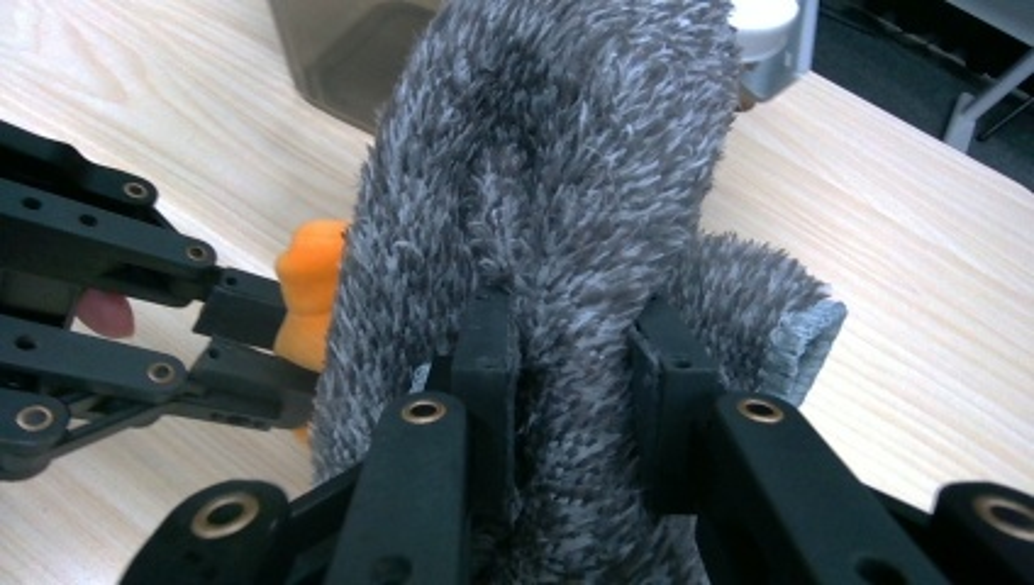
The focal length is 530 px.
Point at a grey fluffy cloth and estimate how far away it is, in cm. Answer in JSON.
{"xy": [557, 118], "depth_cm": 8.8}
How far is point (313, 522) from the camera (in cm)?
6.3
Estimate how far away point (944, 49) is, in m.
1.776
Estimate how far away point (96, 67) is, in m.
0.277
